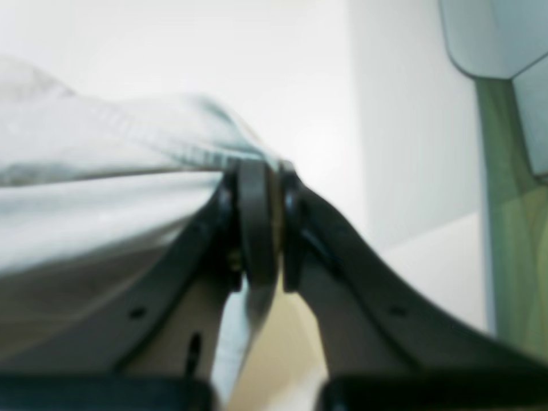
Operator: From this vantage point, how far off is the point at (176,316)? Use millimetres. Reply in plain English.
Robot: The depth of the point at (176,316) is 62 millimetres.
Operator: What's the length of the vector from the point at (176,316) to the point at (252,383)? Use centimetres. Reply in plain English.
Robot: The straight-line distance between the point at (176,316) and the point at (252,383) is 16.9 centimetres.
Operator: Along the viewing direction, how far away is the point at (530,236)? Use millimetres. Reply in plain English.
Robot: Along the camera's viewing axis, the point at (530,236) is 281 millimetres out.
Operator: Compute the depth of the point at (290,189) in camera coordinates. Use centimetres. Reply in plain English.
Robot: The point at (290,189) sits 10.3 centimetres from the camera.
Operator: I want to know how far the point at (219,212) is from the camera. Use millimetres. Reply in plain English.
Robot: The z-distance from the camera to the point at (219,212) is 94 millimetres.
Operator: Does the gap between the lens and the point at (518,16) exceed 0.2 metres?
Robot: yes
